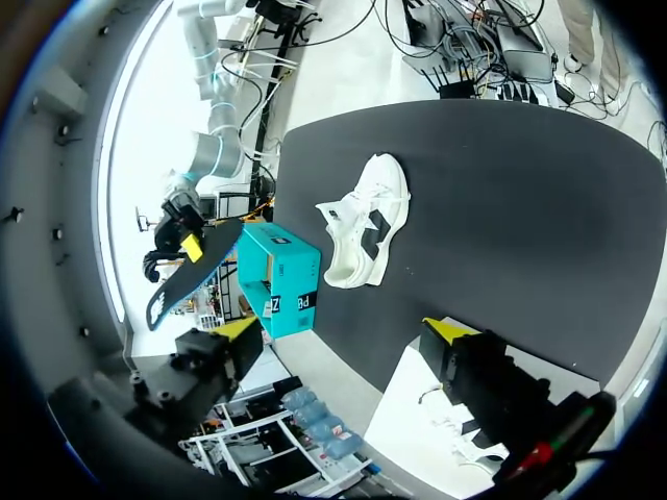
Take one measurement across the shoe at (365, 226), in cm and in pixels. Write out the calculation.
Real span ≈ 23.1 cm
Edge pixels: (360, 178), (372, 284)
Span in pixels = √((372 - 360)² + (284 - 178)²) = 107 px
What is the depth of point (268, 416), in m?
2.083
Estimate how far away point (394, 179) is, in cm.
38.9
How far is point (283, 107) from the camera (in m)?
2.543
